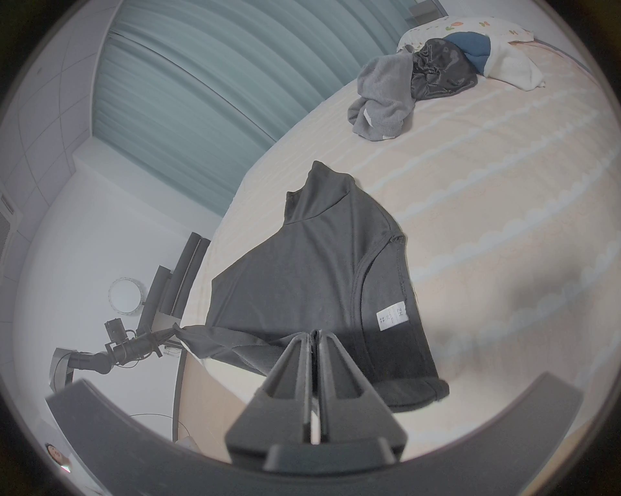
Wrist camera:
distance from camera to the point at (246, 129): 134.1 cm
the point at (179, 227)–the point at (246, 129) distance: 163.8 cm
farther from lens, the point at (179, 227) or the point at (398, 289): the point at (179, 227)
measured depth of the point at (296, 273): 27.7 cm
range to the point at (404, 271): 16.1 cm
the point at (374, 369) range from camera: 13.0 cm
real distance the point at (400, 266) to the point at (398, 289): 2.6 cm
